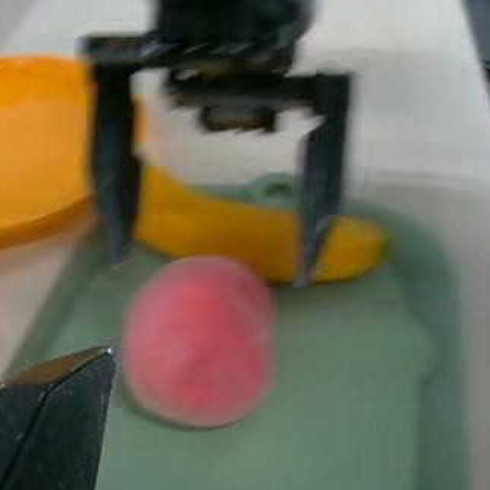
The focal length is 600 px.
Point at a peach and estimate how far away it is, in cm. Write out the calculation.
Pixel: (195, 345)
Edges: (192, 425), (203, 256)
Span in the image = √((203 - 192)² + (425 - 256)²) = 169 px
True span ≈ 6.7 cm
Depth = focal length × true span / span in the image = 600 × 6.7 / 169 = 23.8 cm
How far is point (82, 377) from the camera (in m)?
0.087
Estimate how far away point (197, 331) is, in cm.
22.7
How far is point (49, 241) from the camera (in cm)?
33.0
